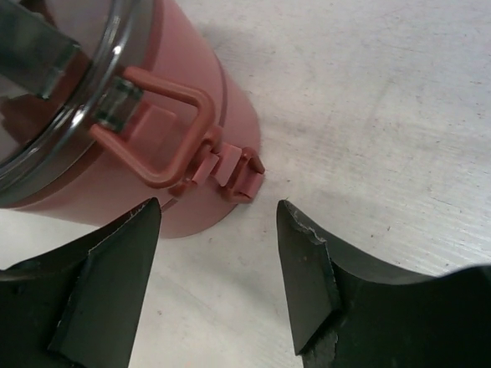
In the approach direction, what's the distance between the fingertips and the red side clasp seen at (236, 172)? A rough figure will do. 2 in.
